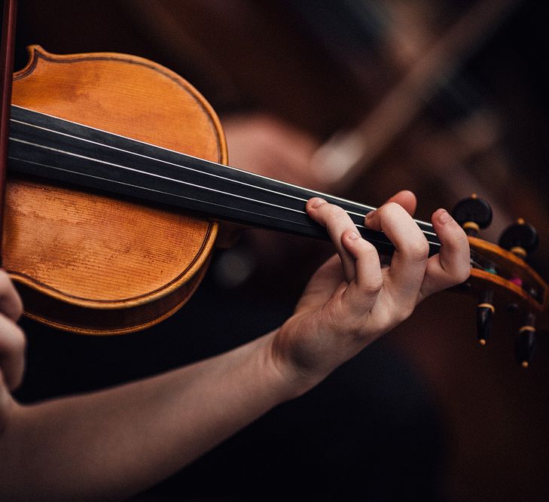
[INFO] the tuning peg at (526, 342) depth (from camera) (mm): 492
[INFO] measured depth of point (169, 90) (mm): 492
[INFO] camera-to-point (365, 266) distance (mm): 446
